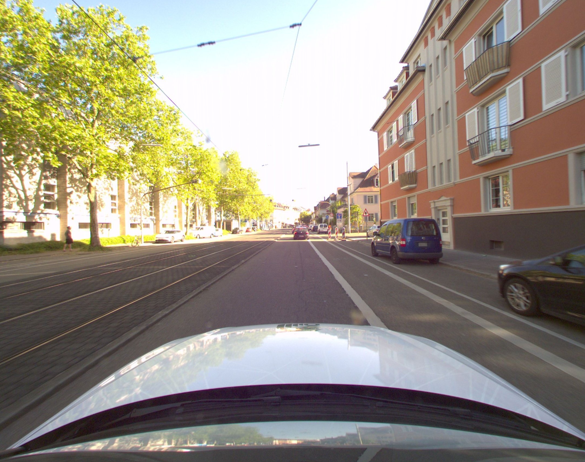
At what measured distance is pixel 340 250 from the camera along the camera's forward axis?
1588 centimetres

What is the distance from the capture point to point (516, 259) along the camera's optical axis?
4.75 meters

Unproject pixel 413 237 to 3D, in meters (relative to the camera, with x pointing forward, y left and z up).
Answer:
(9.90, -4.56, -0.25)

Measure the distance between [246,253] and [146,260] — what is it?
469 centimetres

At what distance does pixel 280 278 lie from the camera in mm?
7754

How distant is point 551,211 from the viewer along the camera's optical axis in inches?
331

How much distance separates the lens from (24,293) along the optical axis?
19.9 ft

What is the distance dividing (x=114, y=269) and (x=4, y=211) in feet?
54.4

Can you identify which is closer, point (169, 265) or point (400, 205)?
point (169, 265)

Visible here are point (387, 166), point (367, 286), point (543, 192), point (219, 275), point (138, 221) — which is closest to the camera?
point (367, 286)

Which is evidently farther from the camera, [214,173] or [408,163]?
[214,173]

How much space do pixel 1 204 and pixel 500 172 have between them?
97.5 ft

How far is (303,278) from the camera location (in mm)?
7641

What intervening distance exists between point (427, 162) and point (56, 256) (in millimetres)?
24462

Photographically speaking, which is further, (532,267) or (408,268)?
(408,268)

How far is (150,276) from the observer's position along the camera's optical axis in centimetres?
804

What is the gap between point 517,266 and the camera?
4.54m

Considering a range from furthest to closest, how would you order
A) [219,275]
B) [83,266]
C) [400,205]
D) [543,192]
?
[400,205]
[83,266]
[543,192]
[219,275]

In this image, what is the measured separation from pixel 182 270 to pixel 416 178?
51.6 ft

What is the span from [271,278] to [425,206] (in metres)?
13.1

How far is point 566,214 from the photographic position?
794cm

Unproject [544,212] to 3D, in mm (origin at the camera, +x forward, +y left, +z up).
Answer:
(8638, -8327, 604)

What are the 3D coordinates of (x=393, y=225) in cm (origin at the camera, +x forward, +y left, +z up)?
(1063, -410, 22)
